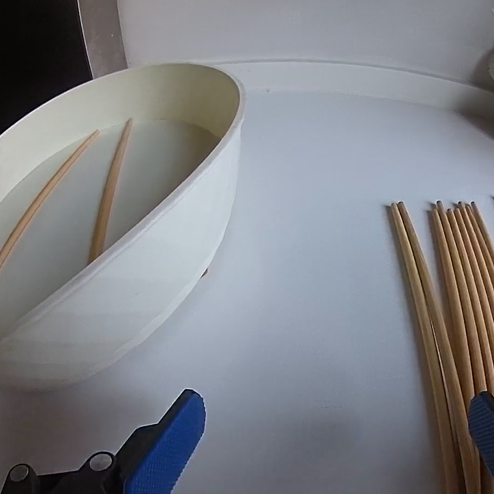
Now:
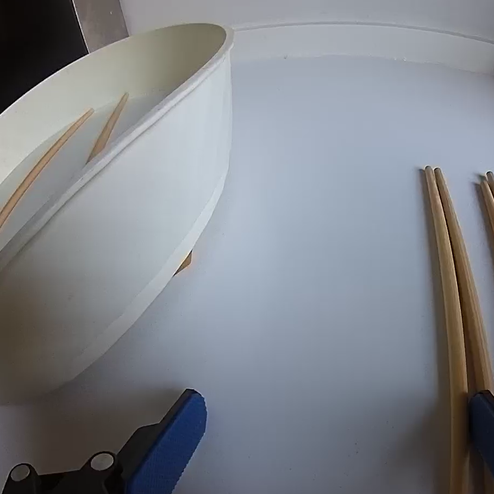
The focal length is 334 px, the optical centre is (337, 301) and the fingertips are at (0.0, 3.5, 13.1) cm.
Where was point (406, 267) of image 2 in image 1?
[379, 289]
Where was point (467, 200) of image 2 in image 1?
[422, 227]
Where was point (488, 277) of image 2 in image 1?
[440, 296]
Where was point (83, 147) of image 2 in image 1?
[97, 168]
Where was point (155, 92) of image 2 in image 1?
[158, 120]
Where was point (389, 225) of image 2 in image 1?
[364, 249]
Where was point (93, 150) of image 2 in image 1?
[110, 173]
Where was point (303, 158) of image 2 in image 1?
[292, 192]
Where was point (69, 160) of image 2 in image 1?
[85, 179]
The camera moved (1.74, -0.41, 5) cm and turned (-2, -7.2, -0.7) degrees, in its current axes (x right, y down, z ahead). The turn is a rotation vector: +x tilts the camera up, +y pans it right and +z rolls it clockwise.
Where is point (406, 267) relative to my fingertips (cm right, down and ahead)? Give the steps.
In image 1: (379, 289)
Lens distortion: too large to triangulate
Depth by eye ≈ 14.5 cm
Right of the camera = (x - centre x) · depth / focal length = (406 - 337) · 14.5 / 334 = 3.0 cm
Down from the camera = (y - centre y) · depth / focal length = (267 - 301) · 14.5 / 334 = -1.5 cm
Offset = (right, down, depth) - fingertips = (3.0, -1.5, 14.5) - (0.0, 3.5, 13.1) = (3.0, -5.0, 1.4) cm
Would the fingertips close on that exact spot? no
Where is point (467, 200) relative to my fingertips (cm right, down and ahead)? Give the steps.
In image 1: (422, 227)
Lens distortion: too large to triangulate
Depth by eye ≈ 16.9 cm
Right of the camera ≈ 7.2 cm
Down from the camera ≈ -5.6 cm
Offset = (right, down, depth) - fingertips = (7.2, -5.6, 16.9) - (0.0, 3.5, 13.1) = (7.2, -9.1, 3.8) cm
Would the fingertips close on that exact spot? no
